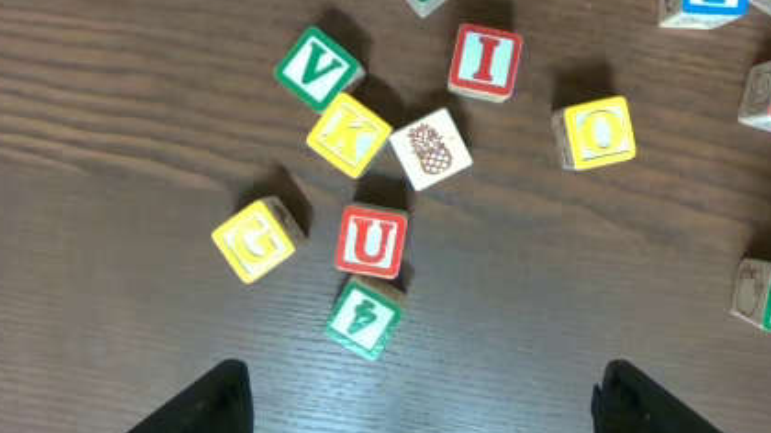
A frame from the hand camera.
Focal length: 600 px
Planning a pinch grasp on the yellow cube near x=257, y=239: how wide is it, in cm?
Around 3.7 centimeters across.
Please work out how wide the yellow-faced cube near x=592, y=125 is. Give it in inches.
Something like 1.3 inches.
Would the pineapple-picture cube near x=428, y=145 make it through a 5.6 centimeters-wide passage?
Yes.
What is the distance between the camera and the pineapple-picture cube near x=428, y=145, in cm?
Its depth is about 27.9 centimeters.
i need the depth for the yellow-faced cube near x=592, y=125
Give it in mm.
Roughly 278 millimeters from the viewpoint.
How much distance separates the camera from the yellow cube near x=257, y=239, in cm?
About 28.2 centimeters.
